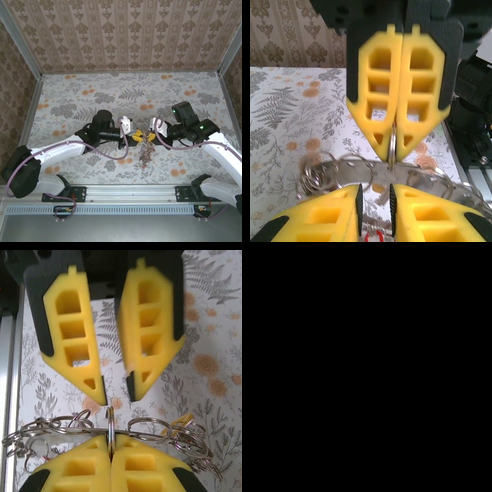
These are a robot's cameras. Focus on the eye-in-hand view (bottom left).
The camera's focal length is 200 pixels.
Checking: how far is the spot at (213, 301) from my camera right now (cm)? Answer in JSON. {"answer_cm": 39.7}
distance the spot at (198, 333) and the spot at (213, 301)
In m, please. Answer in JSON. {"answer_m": 0.087}
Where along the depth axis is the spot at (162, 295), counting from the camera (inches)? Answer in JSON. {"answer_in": 3.5}
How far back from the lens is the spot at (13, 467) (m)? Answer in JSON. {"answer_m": 0.261}
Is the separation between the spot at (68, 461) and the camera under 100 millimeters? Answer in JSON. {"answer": true}
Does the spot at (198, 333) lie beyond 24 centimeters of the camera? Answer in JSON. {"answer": true}
